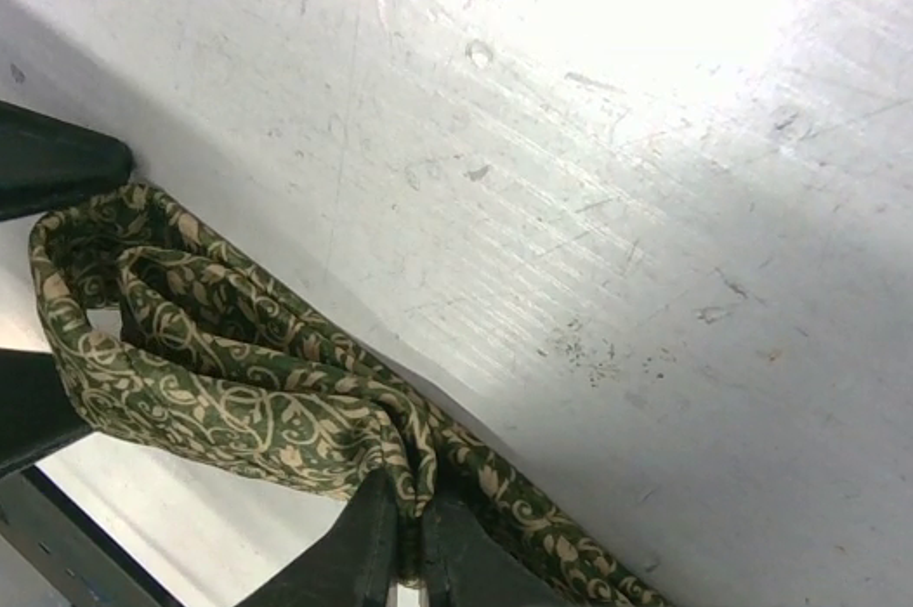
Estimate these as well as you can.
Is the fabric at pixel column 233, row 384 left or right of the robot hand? Left.
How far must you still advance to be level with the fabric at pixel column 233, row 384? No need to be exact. Around 1 centimeter.
